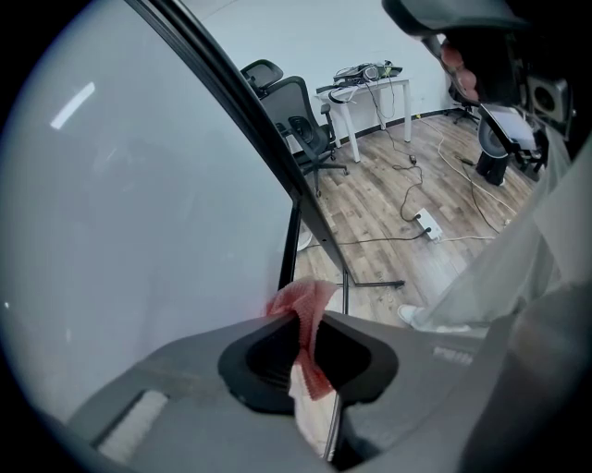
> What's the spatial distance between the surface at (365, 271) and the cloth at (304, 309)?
Approx. 972 mm.
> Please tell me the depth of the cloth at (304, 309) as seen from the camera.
Approx. 95 mm.
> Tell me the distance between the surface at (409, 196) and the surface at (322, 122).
Approx. 1425 mm.
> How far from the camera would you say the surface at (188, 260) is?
Approx. 67 mm.
